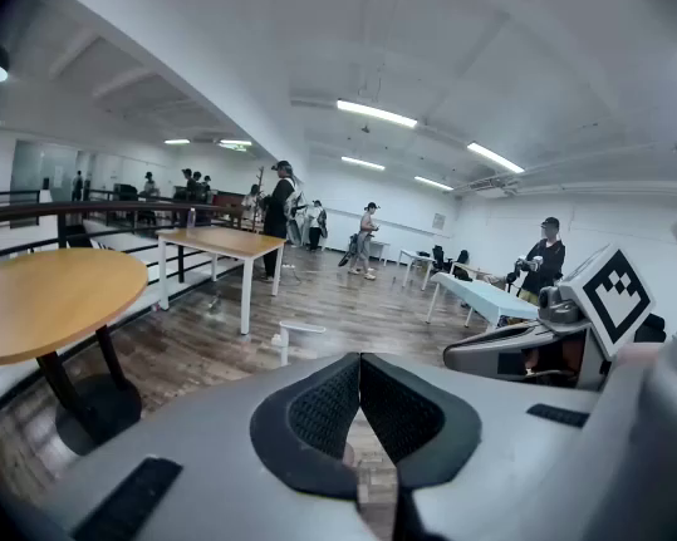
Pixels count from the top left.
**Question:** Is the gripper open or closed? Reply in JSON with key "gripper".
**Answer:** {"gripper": "closed"}

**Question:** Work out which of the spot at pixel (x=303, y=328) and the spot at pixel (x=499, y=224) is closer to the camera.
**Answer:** The spot at pixel (x=303, y=328)

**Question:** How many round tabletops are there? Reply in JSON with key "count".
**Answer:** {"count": 1}

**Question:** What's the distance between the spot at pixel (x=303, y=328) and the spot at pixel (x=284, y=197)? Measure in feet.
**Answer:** About 8.0 feet

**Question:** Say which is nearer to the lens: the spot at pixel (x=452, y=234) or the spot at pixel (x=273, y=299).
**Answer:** The spot at pixel (x=273, y=299)

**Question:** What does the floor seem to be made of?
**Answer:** Wood or wood-look planks

